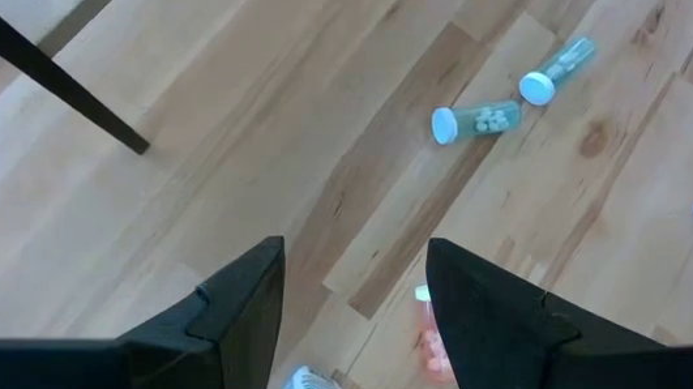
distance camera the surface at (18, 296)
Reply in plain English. 27.3 centimeters or so.
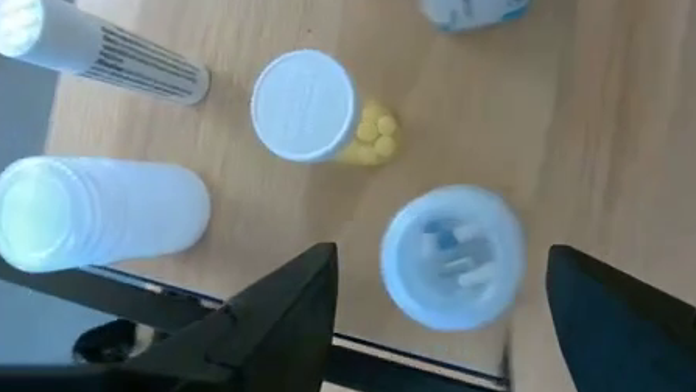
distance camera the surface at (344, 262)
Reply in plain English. 18.1 centimeters or so.
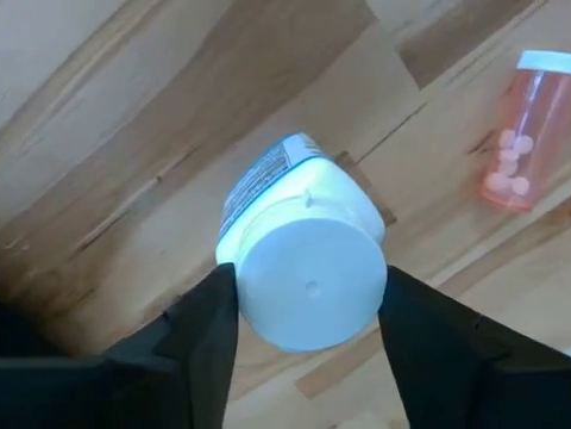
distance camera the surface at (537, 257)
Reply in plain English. 19.3 centimeters or so.
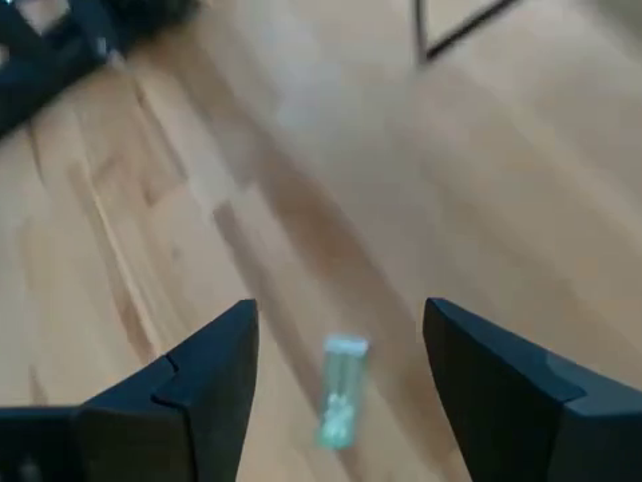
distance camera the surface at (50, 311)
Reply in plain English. 35.7 centimeters or so.
